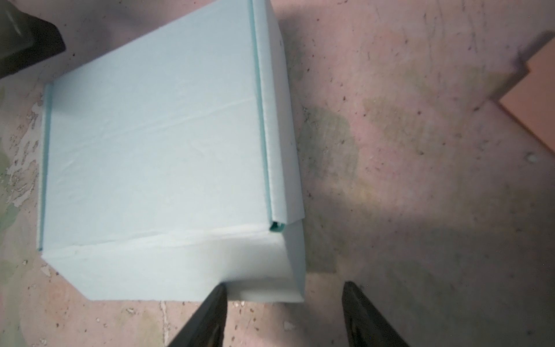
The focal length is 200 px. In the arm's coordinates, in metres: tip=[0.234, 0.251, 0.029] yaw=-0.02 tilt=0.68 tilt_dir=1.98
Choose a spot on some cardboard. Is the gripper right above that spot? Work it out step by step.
Cardboard: pixel (170, 178)
Spot straight below the gripper: (280, 293)
Offset right in the picture ≈ -0.043 m
Offset up in the picture ≈ 0.051 m
Picture right, in the arm's axes = (cos(yaw), sin(yaw)) = (cos(-0.02), sin(-0.02)) = (1.000, -0.020)
Picture up, in the arm's axes = (-sin(yaw), cos(yaw)) = (0.020, 1.000)
Move = offset right × picture right + offset up × picture up = -0.043 × (1.000, -0.020) + 0.051 × (0.020, 1.000) = (-0.042, 0.052) m
New position = tip + move = (0.234, 0.251) + (-0.042, 0.052) = (0.192, 0.303) m
Distance to move = √((-0.042)² + 0.052²) = 0.067 m
Lined up (within 0.02 m)? 0.067 ≥ 0.02, so no
